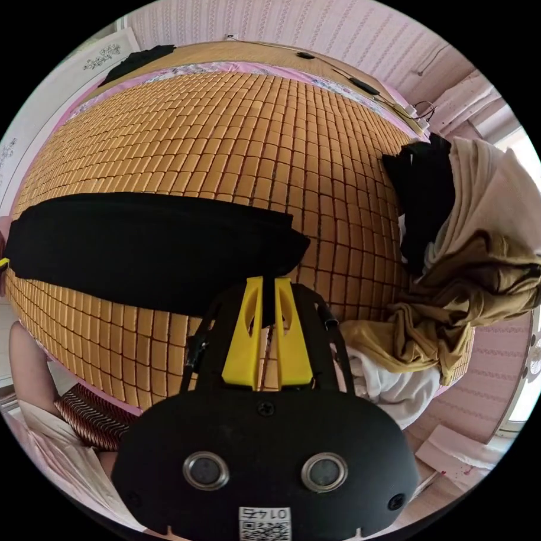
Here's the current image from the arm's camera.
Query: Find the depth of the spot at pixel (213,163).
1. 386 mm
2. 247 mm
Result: 2
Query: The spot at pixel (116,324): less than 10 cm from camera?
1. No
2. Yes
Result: 1
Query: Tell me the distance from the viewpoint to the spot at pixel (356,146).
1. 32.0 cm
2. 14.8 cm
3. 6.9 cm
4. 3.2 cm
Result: 1
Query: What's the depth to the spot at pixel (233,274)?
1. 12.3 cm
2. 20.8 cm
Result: 2
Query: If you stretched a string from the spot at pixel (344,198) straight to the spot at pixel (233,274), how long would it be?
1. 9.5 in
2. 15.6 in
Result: 1
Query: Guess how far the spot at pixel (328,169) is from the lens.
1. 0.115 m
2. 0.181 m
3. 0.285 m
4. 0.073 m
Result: 3
